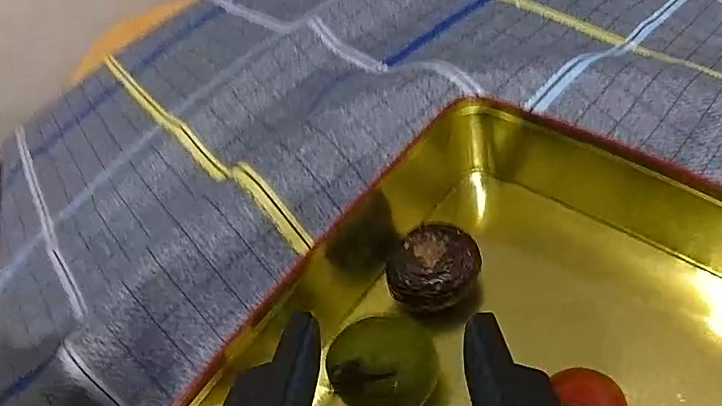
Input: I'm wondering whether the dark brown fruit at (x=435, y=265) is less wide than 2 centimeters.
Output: No
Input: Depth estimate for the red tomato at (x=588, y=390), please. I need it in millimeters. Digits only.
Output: 132
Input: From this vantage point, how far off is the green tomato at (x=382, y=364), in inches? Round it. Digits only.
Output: 6
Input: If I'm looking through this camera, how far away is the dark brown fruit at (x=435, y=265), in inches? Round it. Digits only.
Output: 7
